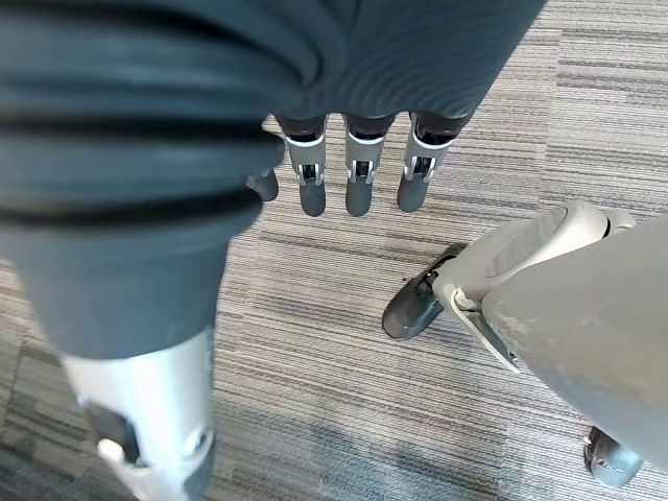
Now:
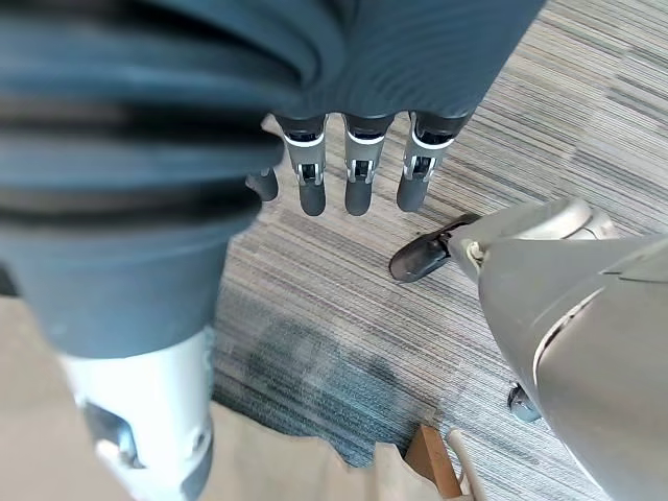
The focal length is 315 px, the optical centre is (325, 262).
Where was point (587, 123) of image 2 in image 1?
[548, 117]
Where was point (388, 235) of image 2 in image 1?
[373, 292]
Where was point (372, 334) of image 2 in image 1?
[389, 415]
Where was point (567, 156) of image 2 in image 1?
[540, 155]
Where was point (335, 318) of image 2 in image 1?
[341, 406]
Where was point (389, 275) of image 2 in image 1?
[387, 336]
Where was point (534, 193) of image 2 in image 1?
[520, 204]
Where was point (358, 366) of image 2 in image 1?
[384, 461]
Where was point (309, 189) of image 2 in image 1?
on the gripper
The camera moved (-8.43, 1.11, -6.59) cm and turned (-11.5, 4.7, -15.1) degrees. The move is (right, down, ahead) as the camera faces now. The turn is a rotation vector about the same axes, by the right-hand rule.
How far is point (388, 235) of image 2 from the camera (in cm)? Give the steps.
Match in image 1: (373, 292)
Lens distortion: small
With the camera's turn undone = (373, 292) rotated by (11.5, -4.7, 15.1) degrees = (346, 237)
Parallax in x = 346 − 388 = -42 px
Pixels from centre = 346 − 325 = 21 px
Depth = (focal length × move right − pixels from centre × move ahead) ÷ parallax = (315 × (-8.43) − 21 × (-6.59)) ÷ (-42) = (-2655.45 − (-138.39)) ÷ (-42) = -2517.06 ÷ (-42) = 59.9 cm
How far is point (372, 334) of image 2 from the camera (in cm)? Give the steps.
Match in image 1: (389, 415)
Lens distortion: small
With the camera's turn undone = (389, 415) rotated by (11.5, -4.7, 15.1) degrees = (328, 350)
Parallax in x = 328 − 372 = -44 px
Pixels from centre = 328 − 325 = 3 px
Depth = (focal length × move right − pixels from centre × move ahead) ÷ parallax = (315 × (-8.43) − 3 × (-6.59)) ÷ (-44) = (-2655.45 − (-19.77)) ÷ (-44) = -2635.68 ÷ (-44) = 59.9 cm
